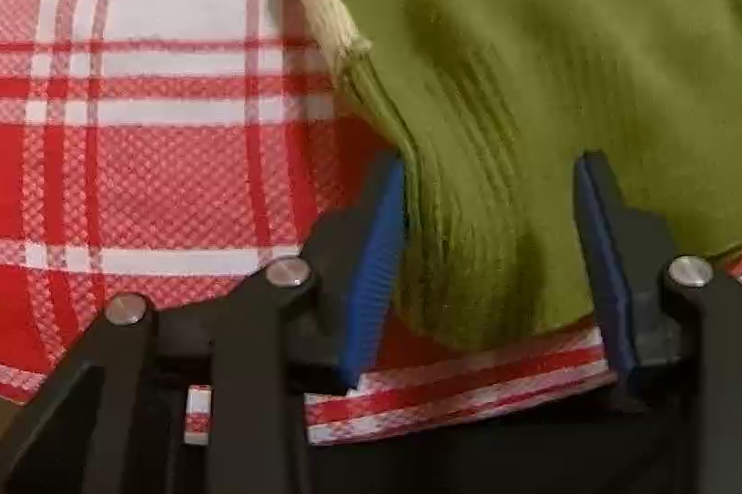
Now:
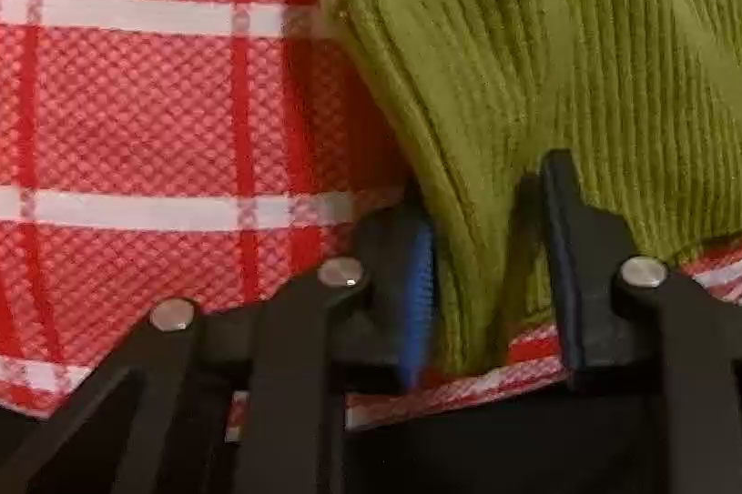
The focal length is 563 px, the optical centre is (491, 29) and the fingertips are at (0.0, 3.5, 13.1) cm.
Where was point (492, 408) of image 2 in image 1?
[492, 424]
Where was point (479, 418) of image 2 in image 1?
[483, 434]
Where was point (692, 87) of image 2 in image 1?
[653, 129]
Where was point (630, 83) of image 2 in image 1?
[590, 130]
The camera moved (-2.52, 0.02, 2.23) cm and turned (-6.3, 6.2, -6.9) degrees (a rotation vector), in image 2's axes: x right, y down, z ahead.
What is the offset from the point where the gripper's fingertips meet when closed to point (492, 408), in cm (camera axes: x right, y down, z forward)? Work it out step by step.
Same point in image 1: (492, 424)
Lens distortion: too large to triangulate
Depth by eye: about 11.9 cm
Right of the camera: about 0.0 cm
Down from the camera: about 9.6 cm
Offset = (right, down, depth) - fingertips = (0.0, 9.6, 11.9) - (0.0, 3.5, 13.1) = (0.0, 6.1, -1.2) cm
Between the fingers? no
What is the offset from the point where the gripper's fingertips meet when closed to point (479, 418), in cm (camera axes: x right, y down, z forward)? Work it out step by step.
Same point in image 1: (483, 434)
Lens distortion: too large to triangulate
Depth by eye: about 11.5 cm
Right of the camera: about -0.3 cm
Down from the camera: about 9.6 cm
Offset = (right, down, depth) - fingertips = (-0.3, 9.6, 11.5) - (0.0, 3.5, 13.1) = (-0.3, 6.1, -1.6) cm
Between the fingers? no
